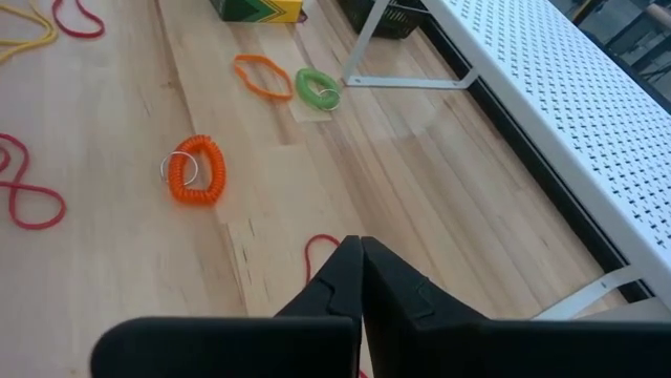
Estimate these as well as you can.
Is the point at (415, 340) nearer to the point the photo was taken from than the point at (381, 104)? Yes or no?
Yes
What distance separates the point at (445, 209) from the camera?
33.4cm
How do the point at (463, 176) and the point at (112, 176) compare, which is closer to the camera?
The point at (112, 176)
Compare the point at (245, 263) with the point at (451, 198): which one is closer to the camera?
The point at (245, 263)
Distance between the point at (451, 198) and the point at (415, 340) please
31.1cm
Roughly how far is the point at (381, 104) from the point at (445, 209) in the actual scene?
14.2cm
